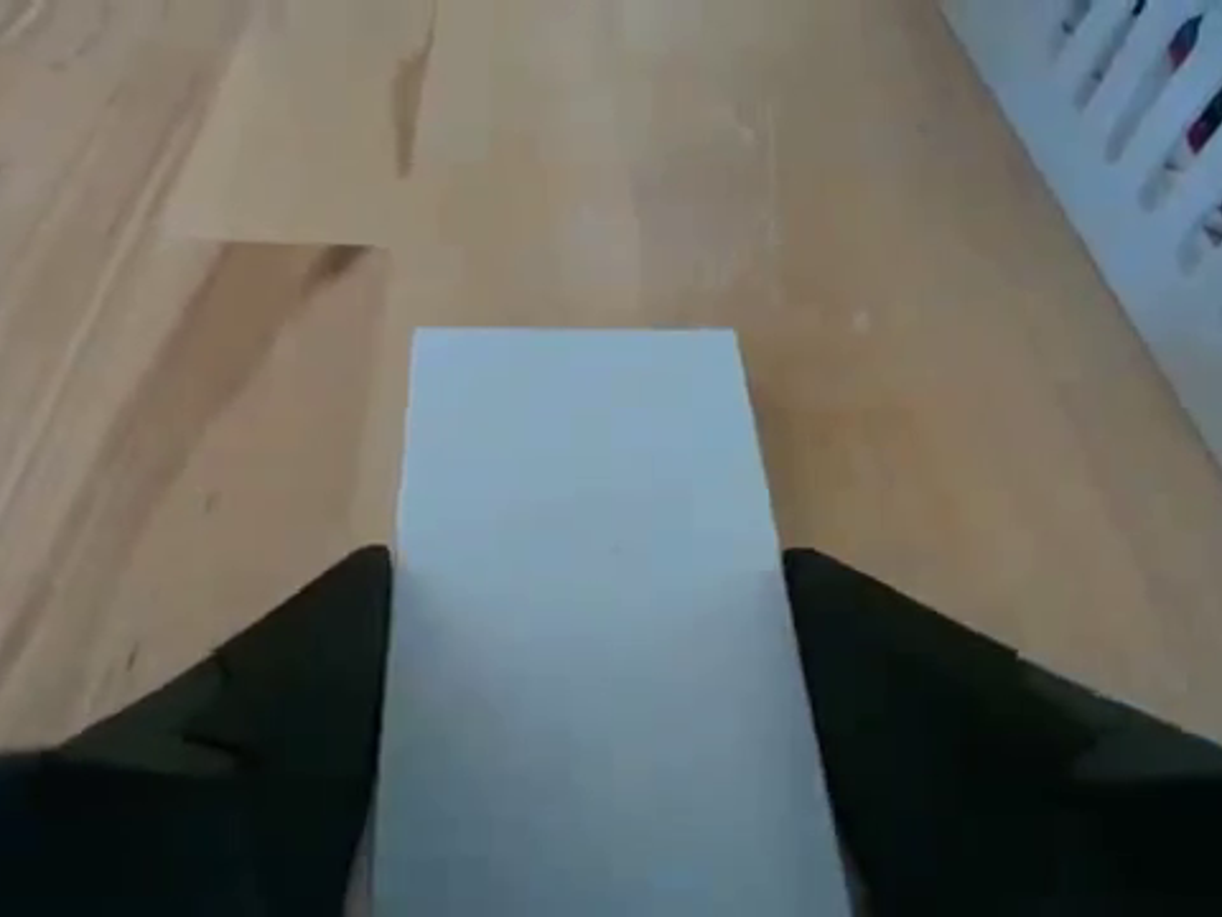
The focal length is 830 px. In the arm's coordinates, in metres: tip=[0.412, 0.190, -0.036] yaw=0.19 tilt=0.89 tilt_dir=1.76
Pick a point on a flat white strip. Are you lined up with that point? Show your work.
Flat white strip: pixel (581, 561)
Where the gripper would land if lowered straight down: (610, 599)
Offset right in the image ≈ -0.004 m
Offset up in the image ≈ 0.003 m
Image right, in the arm's axes = (cos(yaw), sin(yaw)) = (cos(0.19), sin(0.19)) = (0.982, 0.189)
Image up, in the arm's axes = (-sin(yaw), cos(yaw)) = (-0.189, 0.982)
Move = offset right × image right + offset up × image up = -0.004 × (0.982, 0.189) + 0.003 × (-0.189, 0.982) = (-0.004, 0.002) m
Goal = tip + move = (0.412, 0.190) + (-0.004, 0.002) = (0.408, 0.192) m
Length of the move = √((-0.004)² + 0.002²) = 0.004 m
Lined up (within 0.02 m)? 0.004 < 0.02, so yes
